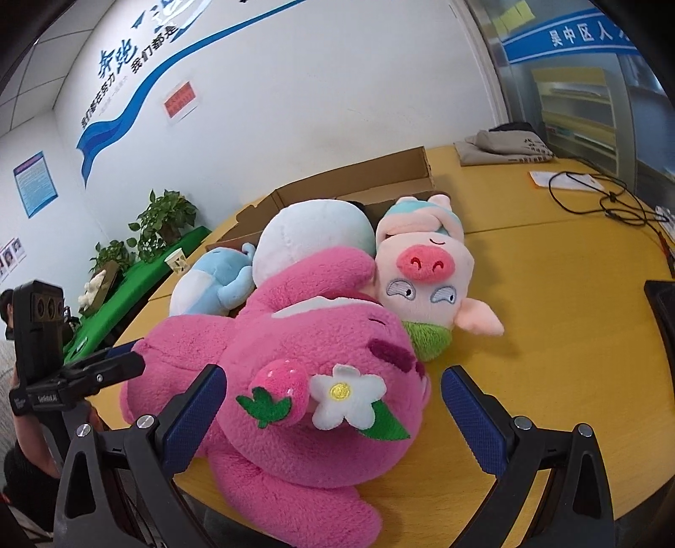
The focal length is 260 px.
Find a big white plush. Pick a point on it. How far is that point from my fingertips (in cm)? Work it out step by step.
Where the fingertips would meet: pixel (336, 361), depth ≈ 12.9 cm
Big white plush: pixel (310, 227), depth ≈ 26.3 cm
Forward = object depth - fingertip depth = 26.3 - 12.9 = 13.4 cm
Right of the fingertips ≈ -2.6 cm
Down from the fingertips ≈ -10.2 cm
Total distance = √(forward² + right² + down²) = √(13.4² + (-2.6)² + (-10.2)²) = 17.0 cm
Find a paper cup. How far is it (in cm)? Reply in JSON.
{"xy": [176, 261], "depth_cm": 68.5}
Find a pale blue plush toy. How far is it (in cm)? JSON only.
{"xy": [219, 282], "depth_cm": 33.8}
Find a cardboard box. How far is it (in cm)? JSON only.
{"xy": [376, 183], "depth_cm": 61.5}
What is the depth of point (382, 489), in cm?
14.3
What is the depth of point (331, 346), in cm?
12.2
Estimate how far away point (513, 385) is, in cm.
16.6
